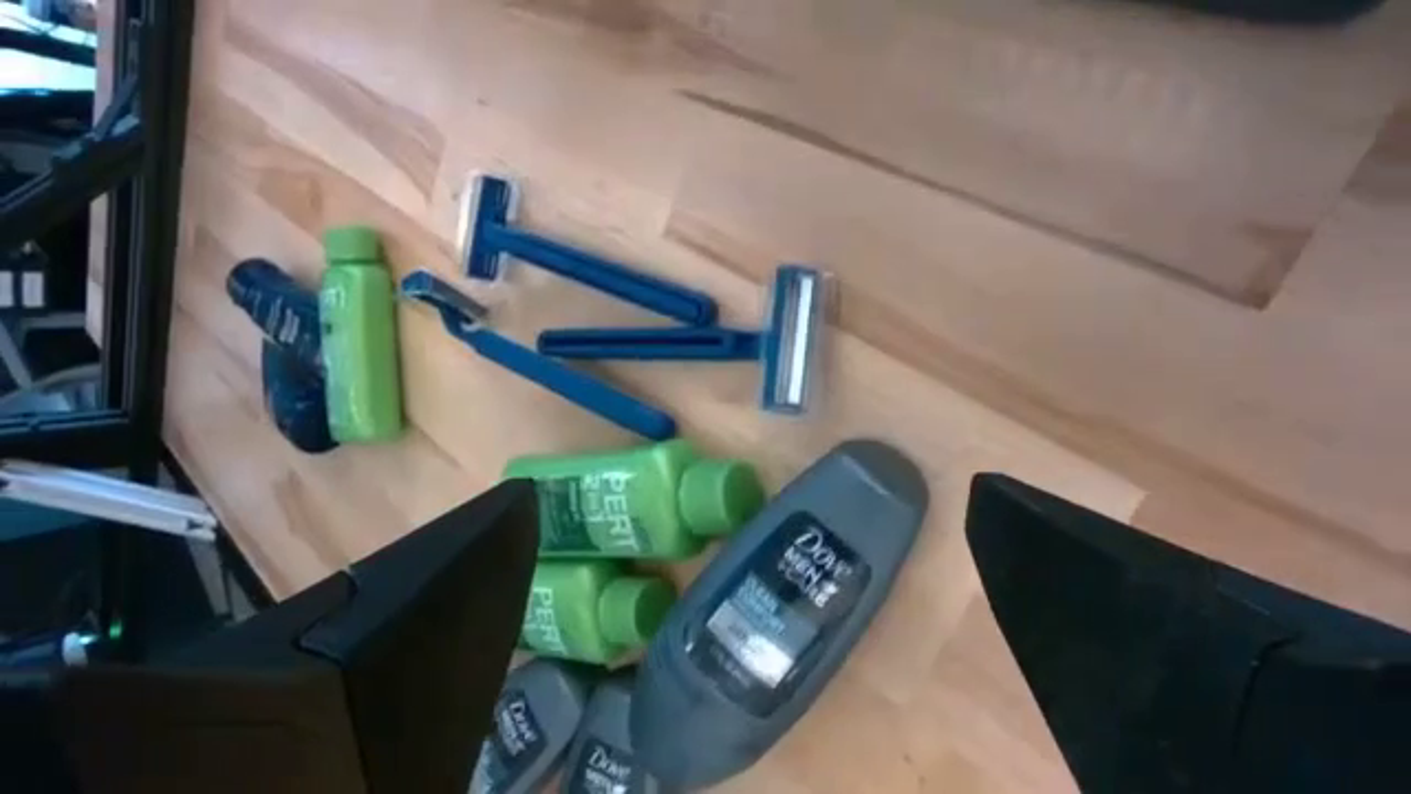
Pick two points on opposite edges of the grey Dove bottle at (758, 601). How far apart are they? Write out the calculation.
True size ≈ 4.3 cm
Edges: (710, 561), (837, 667)
Size in pixels = √((837 − 710)² + (667 − 561)²) = 165 px
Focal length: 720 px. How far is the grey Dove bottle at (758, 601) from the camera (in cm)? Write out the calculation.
Depth = focal length × true size / size in pixels = 720 × 4.3 / 165 = 18.8 cm
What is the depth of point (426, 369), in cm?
32.4
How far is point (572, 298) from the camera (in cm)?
26.3
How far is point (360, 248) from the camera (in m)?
0.32
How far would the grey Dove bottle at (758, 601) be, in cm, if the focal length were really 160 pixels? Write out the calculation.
Depth = focal length × true size / size in pixels = 160 × 4.3 / 165 = 4.2 cm
